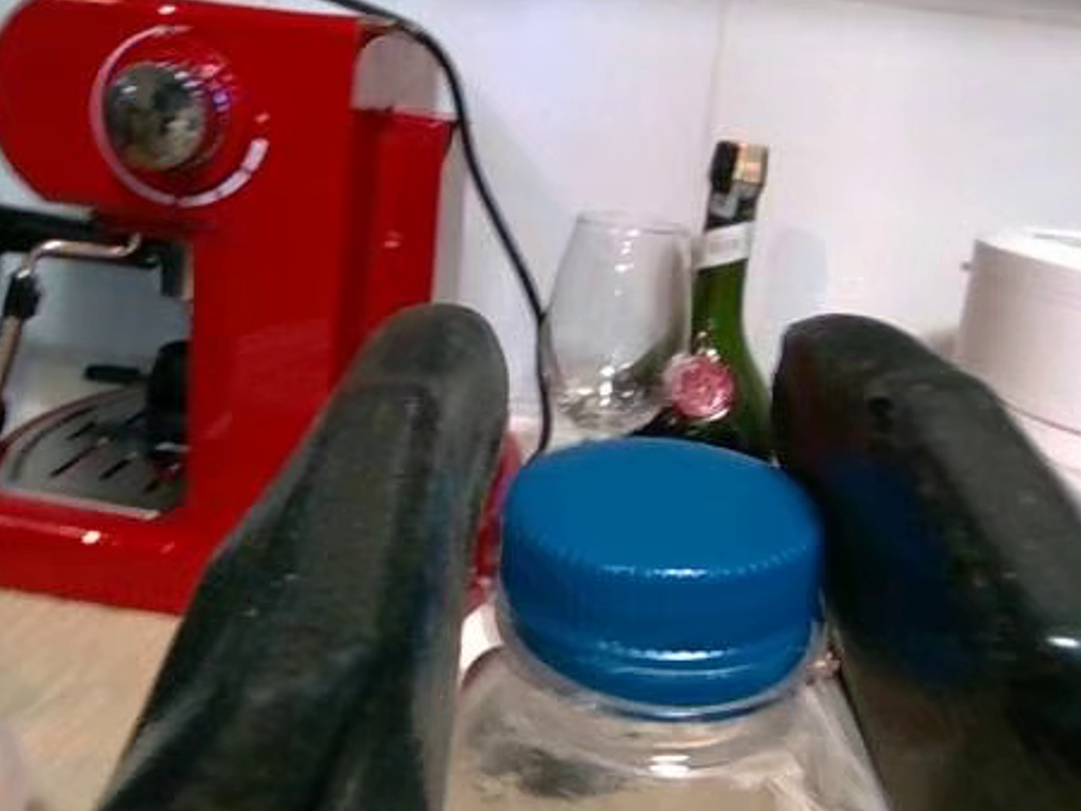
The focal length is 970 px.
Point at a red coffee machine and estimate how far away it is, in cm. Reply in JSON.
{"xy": [252, 151], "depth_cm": 41.3}
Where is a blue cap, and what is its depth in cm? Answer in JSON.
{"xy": [661, 570], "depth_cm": 7.5}
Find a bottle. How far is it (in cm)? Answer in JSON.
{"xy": [639, 718], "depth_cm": 7.5}
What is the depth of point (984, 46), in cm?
60.6
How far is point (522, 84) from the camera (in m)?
0.614
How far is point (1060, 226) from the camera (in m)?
0.626
